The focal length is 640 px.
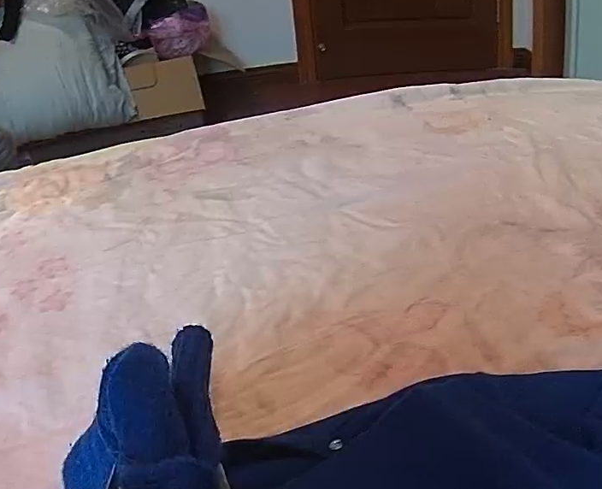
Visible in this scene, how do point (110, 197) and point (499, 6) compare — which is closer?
point (110, 197)

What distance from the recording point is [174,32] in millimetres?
1914

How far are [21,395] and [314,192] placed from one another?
275mm

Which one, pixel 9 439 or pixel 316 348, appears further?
pixel 316 348

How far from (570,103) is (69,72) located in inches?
56.16

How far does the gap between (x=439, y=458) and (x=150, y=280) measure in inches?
9.29

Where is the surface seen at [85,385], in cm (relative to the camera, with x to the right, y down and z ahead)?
(-12.2, 8.0, 34.2)

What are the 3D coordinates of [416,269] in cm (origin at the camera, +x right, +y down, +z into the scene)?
(7.7, 1.5, 41.8)

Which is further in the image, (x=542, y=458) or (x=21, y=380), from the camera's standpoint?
(x=21, y=380)

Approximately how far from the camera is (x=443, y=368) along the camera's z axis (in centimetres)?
34.2

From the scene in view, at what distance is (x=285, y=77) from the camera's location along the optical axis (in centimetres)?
239.7

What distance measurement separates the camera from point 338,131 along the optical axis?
602 millimetres

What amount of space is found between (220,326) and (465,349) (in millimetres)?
147

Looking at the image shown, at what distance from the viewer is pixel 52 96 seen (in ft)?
5.435

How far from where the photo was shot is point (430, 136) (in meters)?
0.581

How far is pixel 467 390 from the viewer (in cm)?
31.4

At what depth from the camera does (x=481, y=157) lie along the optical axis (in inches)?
21.35

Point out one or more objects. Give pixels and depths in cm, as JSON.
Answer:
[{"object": "cardboard box", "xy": [166, 86], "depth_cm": 192.3}, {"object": "small dark blue knit garment", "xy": [499, 484], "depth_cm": 26.2}, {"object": "pink floral bedsheet", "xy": [260, 253], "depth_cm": 44.3}]
